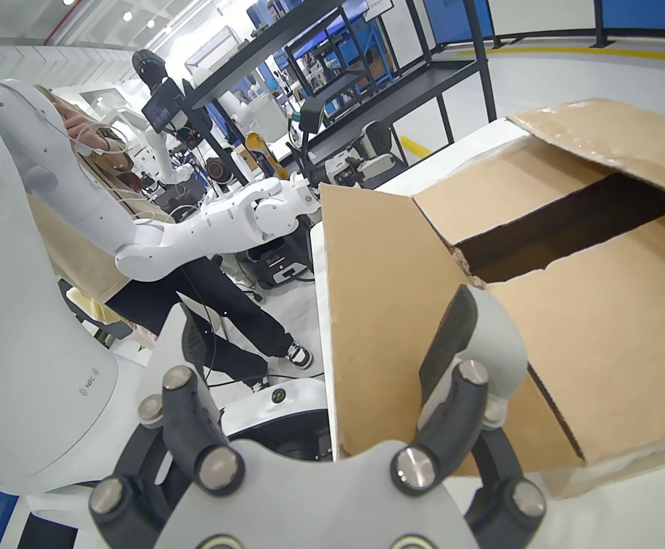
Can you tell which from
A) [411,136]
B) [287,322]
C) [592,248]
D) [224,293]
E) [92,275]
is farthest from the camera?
[411,136]

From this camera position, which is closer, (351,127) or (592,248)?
(592,248)

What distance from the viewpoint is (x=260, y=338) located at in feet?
3.751

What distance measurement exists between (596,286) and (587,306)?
0.017 metres

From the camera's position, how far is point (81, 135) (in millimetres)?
595

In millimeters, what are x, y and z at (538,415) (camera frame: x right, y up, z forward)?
(108, -74, 132)

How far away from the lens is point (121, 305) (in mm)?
799

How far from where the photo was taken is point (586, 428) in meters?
0.121

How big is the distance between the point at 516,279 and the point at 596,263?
0.049 meters

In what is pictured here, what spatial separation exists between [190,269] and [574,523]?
1042 mm

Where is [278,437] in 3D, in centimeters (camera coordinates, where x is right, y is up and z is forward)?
(-15.8, -47.8, 75.3)

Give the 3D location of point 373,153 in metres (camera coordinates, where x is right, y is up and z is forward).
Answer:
(0.075, 0.221, 0.487)

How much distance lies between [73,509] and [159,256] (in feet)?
1.347

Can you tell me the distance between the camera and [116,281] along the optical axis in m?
0.737

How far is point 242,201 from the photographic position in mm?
494

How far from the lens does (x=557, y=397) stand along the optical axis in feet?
0.441

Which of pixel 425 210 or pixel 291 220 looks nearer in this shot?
pixel 425 210

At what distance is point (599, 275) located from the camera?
160 mm

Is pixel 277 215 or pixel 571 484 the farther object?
pixel 277 215

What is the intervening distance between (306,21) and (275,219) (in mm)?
606

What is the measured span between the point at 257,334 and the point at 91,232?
0.767 metres

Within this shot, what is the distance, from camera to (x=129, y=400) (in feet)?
1.211

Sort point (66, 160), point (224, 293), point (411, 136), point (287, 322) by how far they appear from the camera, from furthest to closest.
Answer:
point (411, 136) > point (287, 322) > point (224, 293) > point (66, 160)
